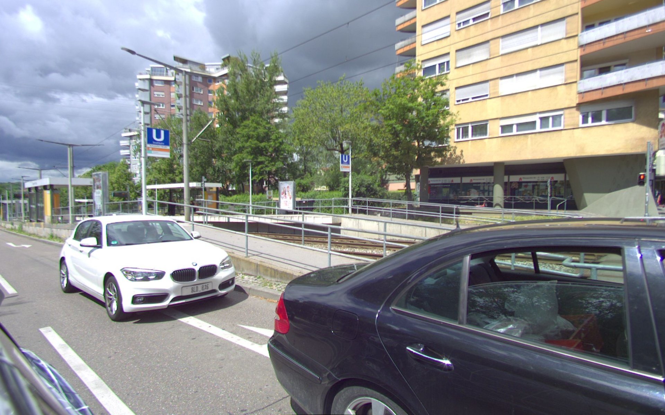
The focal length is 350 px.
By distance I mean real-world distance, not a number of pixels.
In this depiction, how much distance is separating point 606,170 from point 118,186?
75.4 meters

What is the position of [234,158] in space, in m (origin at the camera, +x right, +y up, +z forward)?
(-13.31, 6.65, 49.67)

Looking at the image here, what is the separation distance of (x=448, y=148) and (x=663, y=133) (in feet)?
38.2

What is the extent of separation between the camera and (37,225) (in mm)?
24147

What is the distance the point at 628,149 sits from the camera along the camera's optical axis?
19.5 metres

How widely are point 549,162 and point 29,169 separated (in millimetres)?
77388

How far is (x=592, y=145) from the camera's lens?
20.6 m

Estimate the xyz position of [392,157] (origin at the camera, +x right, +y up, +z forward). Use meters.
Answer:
(4.66, 3.43, 24.68)

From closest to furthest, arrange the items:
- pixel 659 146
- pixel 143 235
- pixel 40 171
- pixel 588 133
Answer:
pixel 143 235
pixel 659 146
pixel 588 133
pixel 40 171

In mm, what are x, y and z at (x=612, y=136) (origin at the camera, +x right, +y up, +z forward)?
(16530, 3944, 19995)

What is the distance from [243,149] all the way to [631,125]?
45.6 meters

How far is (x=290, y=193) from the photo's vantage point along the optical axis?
2269cm

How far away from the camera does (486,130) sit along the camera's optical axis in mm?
30170

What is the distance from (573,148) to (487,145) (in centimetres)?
513

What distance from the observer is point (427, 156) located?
2823 cm

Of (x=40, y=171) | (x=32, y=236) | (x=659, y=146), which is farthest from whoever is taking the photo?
(x=40, y=171)

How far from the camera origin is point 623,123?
64.5 ft

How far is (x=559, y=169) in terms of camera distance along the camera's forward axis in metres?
25.2

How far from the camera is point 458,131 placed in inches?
1078

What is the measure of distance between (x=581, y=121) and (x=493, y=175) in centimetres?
767

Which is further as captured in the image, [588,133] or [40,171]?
[40,171]

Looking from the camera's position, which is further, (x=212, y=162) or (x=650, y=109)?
(x=212, y=162)

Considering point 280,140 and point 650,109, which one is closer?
point 650,109
